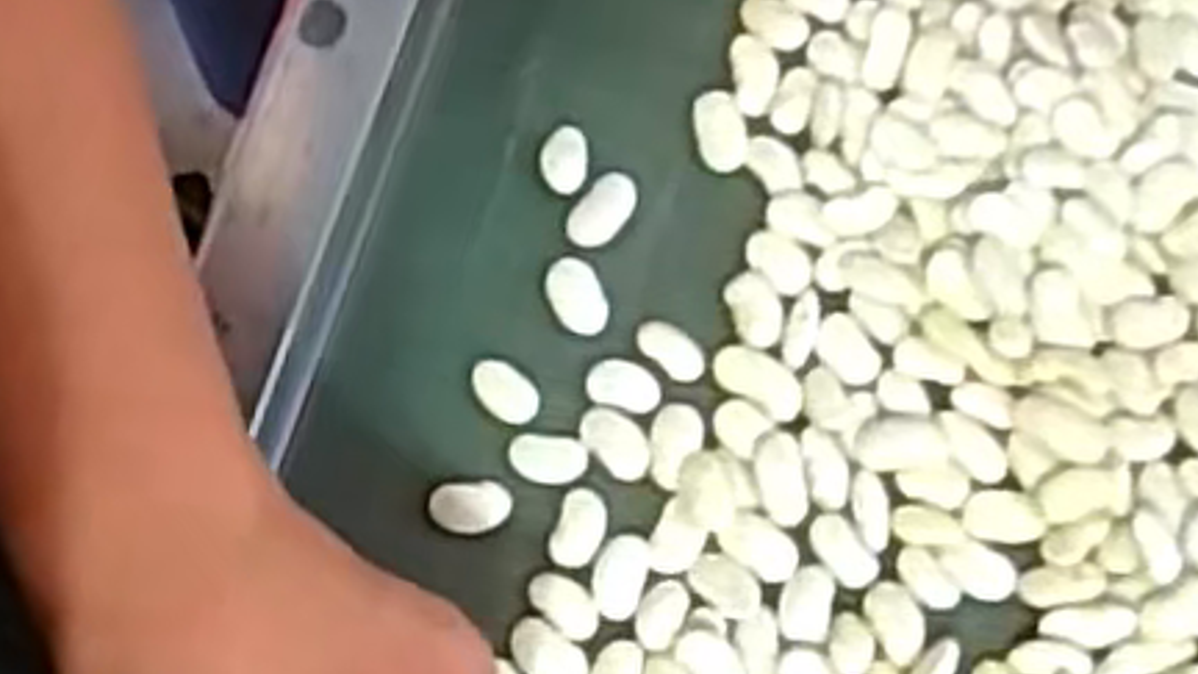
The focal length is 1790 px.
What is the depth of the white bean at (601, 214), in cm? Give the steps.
Edges: (631, 177), (574, 245)
Actual size ≈ 2.3 cm
Apparent size = √((631 − 574)² + (245 − 177)²) = 89 px
Depth = focal length × actual size / apparent size = 1790 × 2.3 / 89 = 46.3 cm
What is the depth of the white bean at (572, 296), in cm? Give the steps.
Edges: (577, 257), (577, 335)
Actual size ≈ 2.0 cm
Apparent size = 335 − 257 = 78 px
Depth = focal length × actual size / apparent size = 1790 × 2.0 / 78 = 45.9 cm
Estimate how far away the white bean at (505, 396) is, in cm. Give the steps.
Edges: (473, 366), (534, 417)
Actual size ≈ 2.1 cm
Apparent size = √((534 − 473)² + (417 − 366)²) = 80 px
Depth = focal length × actual size / apparent size = 1790 × 2.1 / 80 = 47.0 cm
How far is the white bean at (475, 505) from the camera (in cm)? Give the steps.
Edges: (425, 508), (513, 508)
Actual size ≈ 2.2 cm
Apparent size = 513 − 425 = 88 px
Depth = focal length × actual size / apparent size = 1790 × 2.2 / 88 = 44.8 cm
